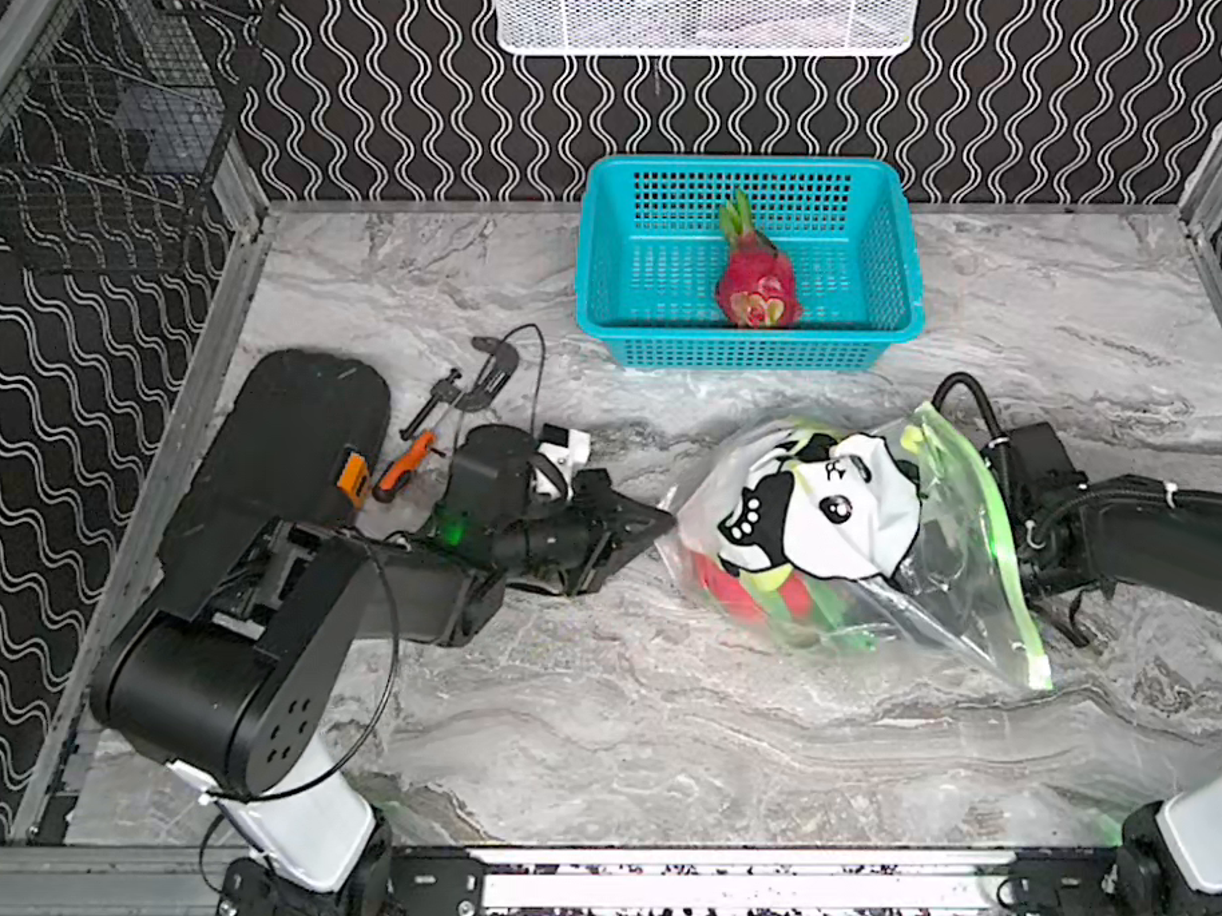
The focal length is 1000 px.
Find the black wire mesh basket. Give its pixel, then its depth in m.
(107, 112), 0.967 m
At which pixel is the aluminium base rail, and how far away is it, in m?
(449, 912), 0.757 m
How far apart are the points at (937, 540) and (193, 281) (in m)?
0.88
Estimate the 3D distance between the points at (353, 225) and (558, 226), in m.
0.25
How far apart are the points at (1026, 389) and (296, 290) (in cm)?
82.8
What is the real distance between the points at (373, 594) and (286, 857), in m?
0.20
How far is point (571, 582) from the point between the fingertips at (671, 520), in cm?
10.8
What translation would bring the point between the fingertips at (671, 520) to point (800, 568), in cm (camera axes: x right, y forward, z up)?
10.1, -11.9, -1.3
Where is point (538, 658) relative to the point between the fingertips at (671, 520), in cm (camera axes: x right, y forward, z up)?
-11.9, -2.1, -11.8
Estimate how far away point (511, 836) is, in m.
0.80
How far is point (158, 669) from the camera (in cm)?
47.5
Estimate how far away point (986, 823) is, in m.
0.80
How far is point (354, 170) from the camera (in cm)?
123.5
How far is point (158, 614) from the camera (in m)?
0.49
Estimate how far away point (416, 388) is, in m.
1.07
